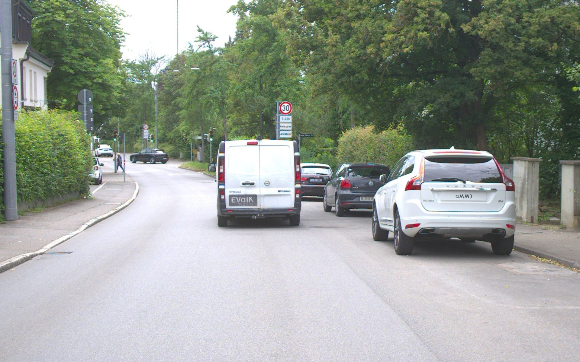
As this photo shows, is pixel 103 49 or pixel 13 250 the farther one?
pixel 103 49

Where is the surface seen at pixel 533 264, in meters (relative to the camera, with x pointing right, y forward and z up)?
(3.54, 14.96, -1.26)

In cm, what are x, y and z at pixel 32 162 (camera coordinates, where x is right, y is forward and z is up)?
(-650, 2632, 37)

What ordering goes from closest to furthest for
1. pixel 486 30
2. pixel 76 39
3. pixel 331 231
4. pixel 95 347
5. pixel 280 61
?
pixel 95 347 → pixel 331 231 → pixel 486 30 → pixel 280 61 → pixel 76 39

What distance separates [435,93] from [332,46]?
3.04m

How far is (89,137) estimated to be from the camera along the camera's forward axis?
36.5 metres

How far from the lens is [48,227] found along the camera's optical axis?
78.0 feet

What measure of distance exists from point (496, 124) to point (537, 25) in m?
5.02

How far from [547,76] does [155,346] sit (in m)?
24.5

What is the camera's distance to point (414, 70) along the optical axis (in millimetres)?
29288

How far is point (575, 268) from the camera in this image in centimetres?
1443

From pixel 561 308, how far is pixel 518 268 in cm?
389

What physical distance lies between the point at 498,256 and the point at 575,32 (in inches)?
438

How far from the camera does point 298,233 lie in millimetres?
20839

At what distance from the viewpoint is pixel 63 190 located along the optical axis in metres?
31.7

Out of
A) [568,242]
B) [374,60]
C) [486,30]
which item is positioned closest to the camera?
[568,242]

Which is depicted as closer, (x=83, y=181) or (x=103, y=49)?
(x=83, y=181)

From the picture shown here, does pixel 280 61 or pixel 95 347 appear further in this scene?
pixel 280 61

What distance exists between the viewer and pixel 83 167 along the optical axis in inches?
1341

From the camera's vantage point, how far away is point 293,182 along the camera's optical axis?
22.0 metres

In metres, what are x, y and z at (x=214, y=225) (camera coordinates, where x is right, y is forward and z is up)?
(-1.66, 23.13, -1.08)

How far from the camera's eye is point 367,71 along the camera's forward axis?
28366mm

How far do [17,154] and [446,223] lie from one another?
12470 millimetres
